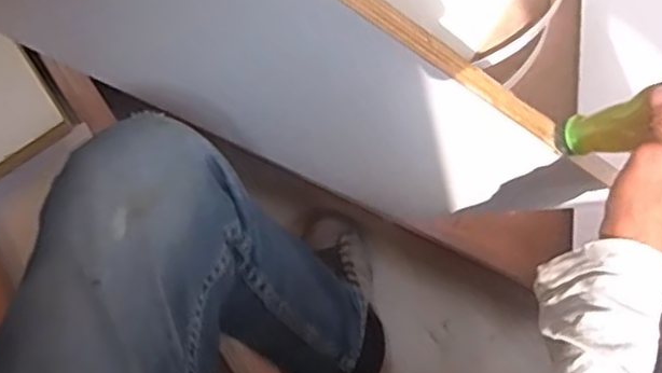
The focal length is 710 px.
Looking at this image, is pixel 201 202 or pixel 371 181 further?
pixel 371 181

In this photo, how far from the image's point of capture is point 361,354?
2.717ft

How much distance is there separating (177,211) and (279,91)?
0.221m

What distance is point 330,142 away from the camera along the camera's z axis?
73.6 centimetres

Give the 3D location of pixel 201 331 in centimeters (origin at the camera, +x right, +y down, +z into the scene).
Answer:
(-9.2, 10.4, 54.9)

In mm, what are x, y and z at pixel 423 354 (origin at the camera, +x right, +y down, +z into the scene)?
(122, 215, 930)

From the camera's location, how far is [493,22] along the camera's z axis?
0.971 m

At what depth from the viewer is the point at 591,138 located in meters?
0.516

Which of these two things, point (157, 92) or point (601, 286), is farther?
point (157, 92)

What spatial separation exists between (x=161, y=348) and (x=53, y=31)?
0.313 m

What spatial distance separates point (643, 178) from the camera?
0.408 m

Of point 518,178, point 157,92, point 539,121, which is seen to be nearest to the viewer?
point 539,121

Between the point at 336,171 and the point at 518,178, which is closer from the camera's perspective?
the point at 518,178

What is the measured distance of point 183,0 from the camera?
0.645 meters

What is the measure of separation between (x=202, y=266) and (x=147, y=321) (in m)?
0.059

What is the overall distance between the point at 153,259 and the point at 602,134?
0.333 meters

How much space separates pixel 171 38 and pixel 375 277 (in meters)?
0.436

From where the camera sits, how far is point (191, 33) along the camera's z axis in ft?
2.201

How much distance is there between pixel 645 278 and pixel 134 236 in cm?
33.1

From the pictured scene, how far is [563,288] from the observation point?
433 millimetres

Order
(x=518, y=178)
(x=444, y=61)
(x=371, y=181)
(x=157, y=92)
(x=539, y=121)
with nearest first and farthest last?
(x=444, y=61), (x=539, y=121), (x=518, y=178), (x=157, y=92), (x=371, y=181)

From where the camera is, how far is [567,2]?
92.6cm

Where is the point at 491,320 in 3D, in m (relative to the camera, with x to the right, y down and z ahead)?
(0.211, 0.174, 0.924)
